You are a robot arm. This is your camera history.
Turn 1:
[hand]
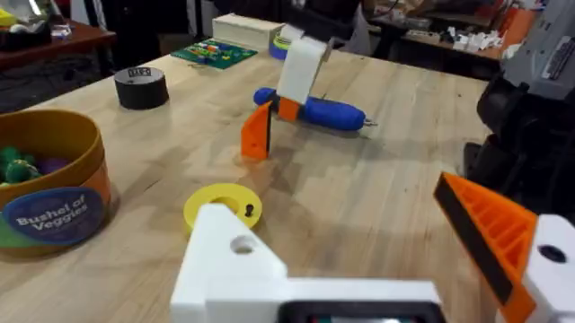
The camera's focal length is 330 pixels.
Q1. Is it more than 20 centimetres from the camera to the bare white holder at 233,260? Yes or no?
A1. no

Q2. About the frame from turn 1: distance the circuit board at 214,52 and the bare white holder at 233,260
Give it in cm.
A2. 80.0

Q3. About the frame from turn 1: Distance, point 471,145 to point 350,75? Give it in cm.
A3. 35.7

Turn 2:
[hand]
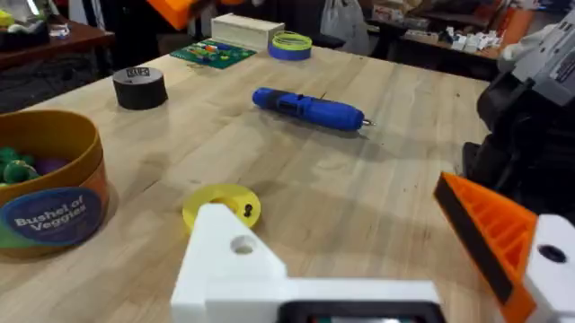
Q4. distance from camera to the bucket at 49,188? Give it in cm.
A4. 27.6

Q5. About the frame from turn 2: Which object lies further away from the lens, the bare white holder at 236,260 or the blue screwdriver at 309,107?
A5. blue screwdriver

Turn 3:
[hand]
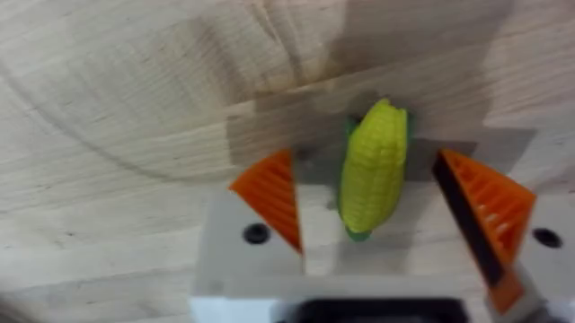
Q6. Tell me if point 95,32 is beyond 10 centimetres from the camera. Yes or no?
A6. yes

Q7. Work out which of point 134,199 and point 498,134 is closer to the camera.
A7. point 498,134

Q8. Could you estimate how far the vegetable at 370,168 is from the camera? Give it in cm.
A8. 16.5

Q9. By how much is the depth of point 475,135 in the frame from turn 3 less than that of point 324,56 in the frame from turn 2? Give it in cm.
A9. 73.1

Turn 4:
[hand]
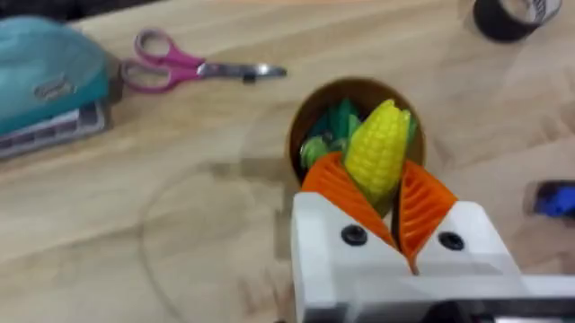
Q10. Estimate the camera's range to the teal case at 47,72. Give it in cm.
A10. 35.8

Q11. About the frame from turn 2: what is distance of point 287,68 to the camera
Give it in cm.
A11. 81.1

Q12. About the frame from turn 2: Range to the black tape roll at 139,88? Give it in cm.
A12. 56.1

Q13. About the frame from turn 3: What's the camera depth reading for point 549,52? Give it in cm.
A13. 15.2

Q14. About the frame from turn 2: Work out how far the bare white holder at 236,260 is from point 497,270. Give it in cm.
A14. 11.4

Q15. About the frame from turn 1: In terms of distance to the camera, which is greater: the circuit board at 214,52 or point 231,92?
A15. circuit board at 214,52

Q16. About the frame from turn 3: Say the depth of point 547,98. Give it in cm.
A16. 16.5

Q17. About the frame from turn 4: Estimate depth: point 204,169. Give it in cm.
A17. 41.8

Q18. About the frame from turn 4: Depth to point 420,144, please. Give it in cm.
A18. 35.2

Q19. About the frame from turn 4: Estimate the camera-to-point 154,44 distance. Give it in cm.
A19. 46.0

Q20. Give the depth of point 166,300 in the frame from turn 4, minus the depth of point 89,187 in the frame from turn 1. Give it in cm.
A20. 6.4

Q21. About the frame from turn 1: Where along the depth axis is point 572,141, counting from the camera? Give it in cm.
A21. 33.7

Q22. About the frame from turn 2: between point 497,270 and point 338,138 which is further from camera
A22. point 338,138

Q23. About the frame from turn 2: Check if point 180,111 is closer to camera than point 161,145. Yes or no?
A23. no

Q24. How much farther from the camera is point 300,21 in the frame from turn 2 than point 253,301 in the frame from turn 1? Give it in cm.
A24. 142.7

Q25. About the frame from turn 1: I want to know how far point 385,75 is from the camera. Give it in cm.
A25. 82.8

